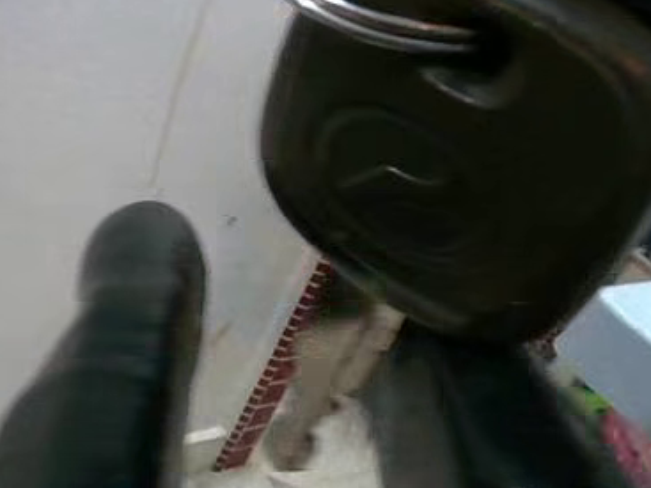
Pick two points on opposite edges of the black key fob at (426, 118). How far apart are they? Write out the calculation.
Physical size ≈ 3.4 cm
Edge pixels: (284, 47), (637, 224)
Size in the image = √((637 - 284)² + (224 - 47)²) = 395 px
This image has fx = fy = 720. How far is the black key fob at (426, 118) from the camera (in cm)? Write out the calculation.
Distance = focal length × physical size / size in the image = 720 × 3.4 / 395 = 6.2 cm
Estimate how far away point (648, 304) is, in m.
0.409
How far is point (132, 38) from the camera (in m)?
0.682
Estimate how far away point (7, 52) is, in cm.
62.5
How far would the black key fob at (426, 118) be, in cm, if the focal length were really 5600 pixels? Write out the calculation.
Distance = focal length × physical size / size in the image = 5600 × 3.4 / 395 = 48.2 cm
